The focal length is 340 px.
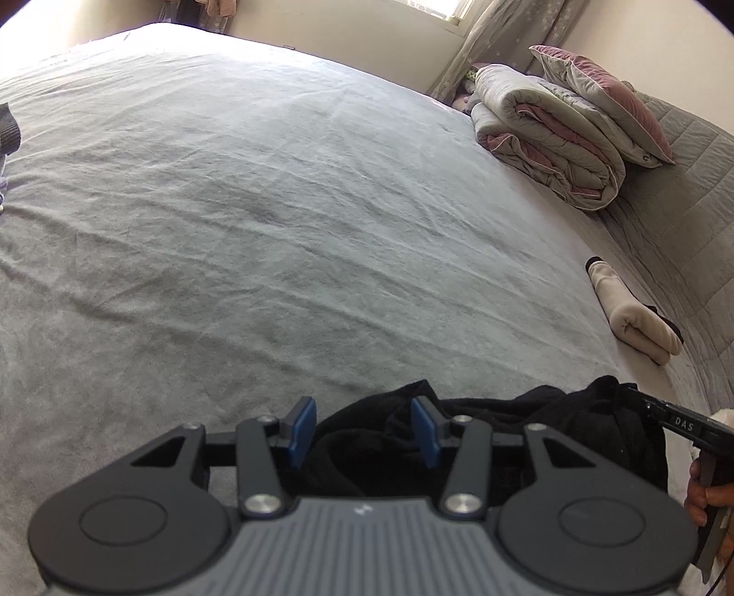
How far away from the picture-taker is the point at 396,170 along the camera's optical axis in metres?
0.470

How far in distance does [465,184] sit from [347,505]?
1.935 ft

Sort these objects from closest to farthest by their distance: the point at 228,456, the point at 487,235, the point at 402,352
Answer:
1. the point at 228,456
2. the point at 402,352
3. the point at 487,235

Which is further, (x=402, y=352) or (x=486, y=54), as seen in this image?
(x=486, y=54)

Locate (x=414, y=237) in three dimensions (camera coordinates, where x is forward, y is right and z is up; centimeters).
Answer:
(36.3, 5.7, 9.2)

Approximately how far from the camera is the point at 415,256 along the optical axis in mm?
338

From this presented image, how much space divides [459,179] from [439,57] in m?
1.953

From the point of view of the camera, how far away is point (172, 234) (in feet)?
0.767

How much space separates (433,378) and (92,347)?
22.8cm

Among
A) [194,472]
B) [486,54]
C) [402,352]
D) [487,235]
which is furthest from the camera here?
[486,54]

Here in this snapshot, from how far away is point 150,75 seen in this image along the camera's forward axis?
45.5cm

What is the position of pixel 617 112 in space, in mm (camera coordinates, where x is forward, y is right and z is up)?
(658, 760, 626)

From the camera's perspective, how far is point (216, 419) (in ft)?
0.543

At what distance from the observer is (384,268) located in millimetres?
305

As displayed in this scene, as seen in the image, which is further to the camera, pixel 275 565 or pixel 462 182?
pixel 462 182

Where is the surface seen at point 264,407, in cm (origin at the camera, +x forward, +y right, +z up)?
(18.2, -5.4, -4.7)

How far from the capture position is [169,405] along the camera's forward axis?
159mm

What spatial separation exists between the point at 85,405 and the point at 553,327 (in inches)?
17.44

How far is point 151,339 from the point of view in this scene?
0.579 ft

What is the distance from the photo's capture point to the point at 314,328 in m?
0.231

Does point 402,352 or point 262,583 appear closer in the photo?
point 262,583

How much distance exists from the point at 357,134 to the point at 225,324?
45.7 cm

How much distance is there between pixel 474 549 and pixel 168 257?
0.248 metres
